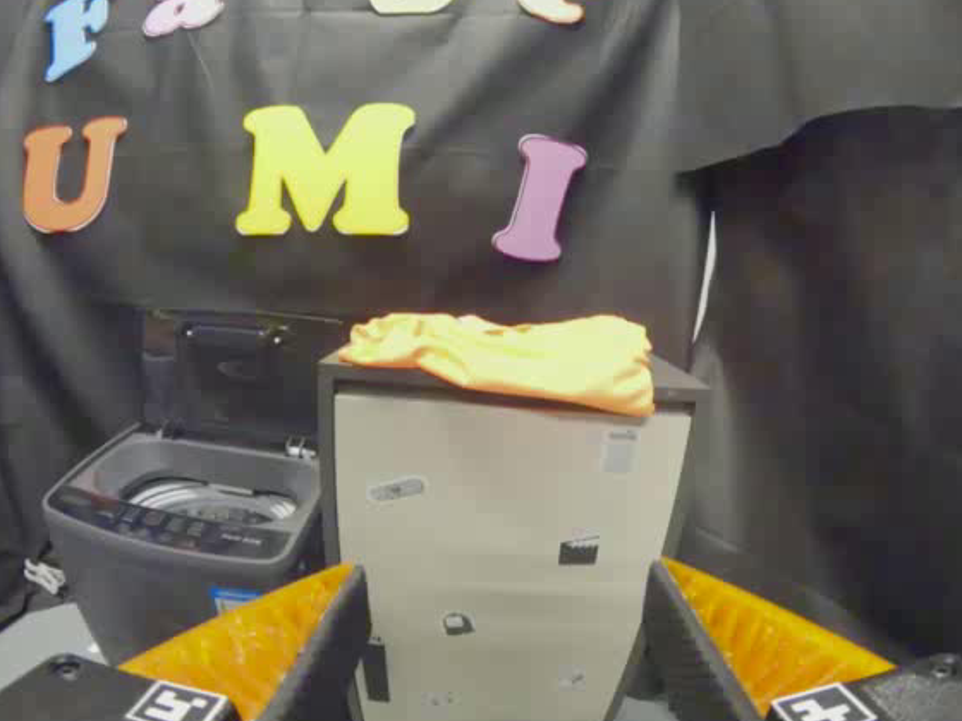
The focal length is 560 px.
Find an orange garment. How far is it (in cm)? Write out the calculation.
Position in the image: (512, 356)
Edge pixels: (362, 324), (650, 370)
Size in the image = sqrt((650 - 362)^2 + (370 - 324)^2) = 292 px
Real size: about 30.2 cm
Distance = focal length * real size / size in the image = 560 * 30.2 / 292 = 57.9 cm
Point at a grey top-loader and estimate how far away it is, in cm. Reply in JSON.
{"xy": [177, 555], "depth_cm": 51.1}
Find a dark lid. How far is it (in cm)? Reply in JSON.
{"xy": [234, 375], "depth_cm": 77.9}
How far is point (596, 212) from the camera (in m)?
1.135
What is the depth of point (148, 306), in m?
1.025
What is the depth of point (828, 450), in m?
0.738
